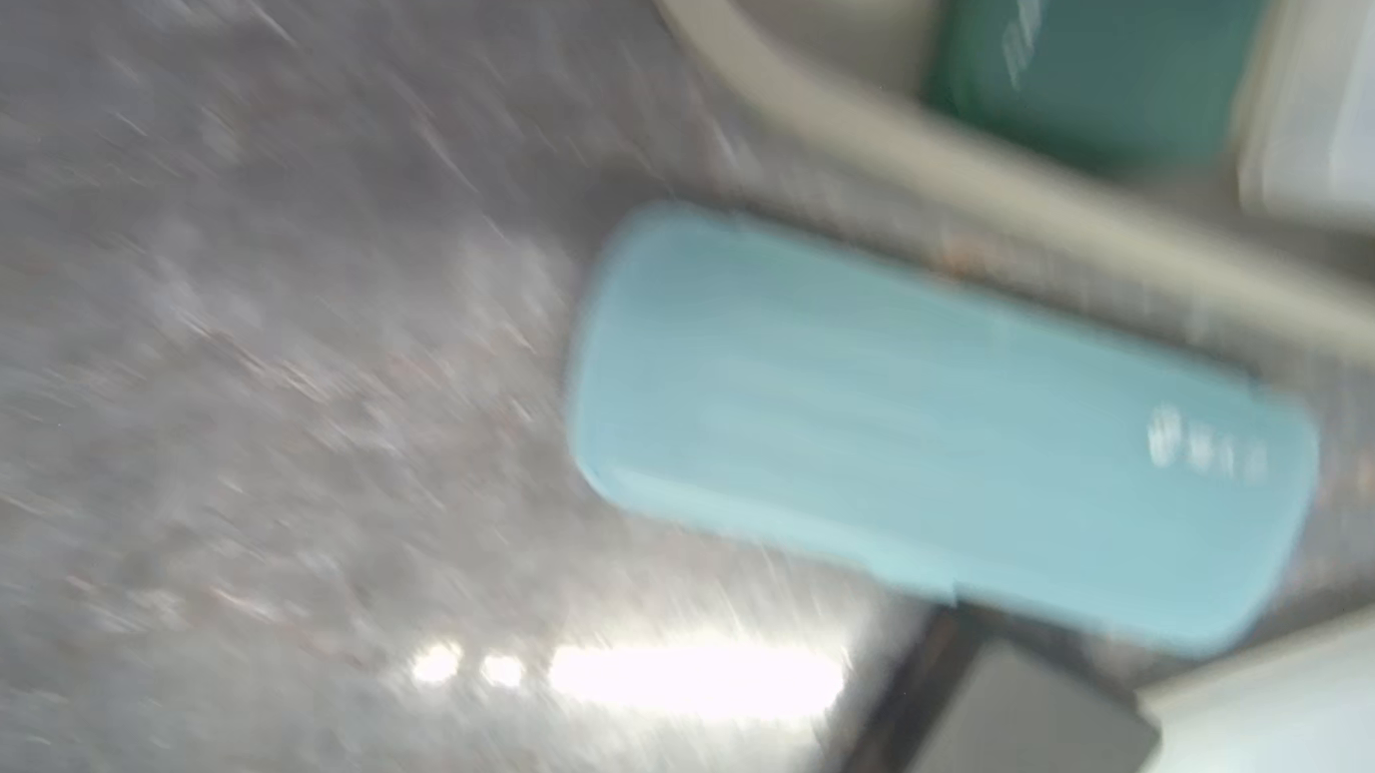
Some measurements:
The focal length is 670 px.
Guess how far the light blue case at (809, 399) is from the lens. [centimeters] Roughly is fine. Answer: 18cm, roughly.
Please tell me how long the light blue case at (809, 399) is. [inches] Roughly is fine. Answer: It comes to about 9in.
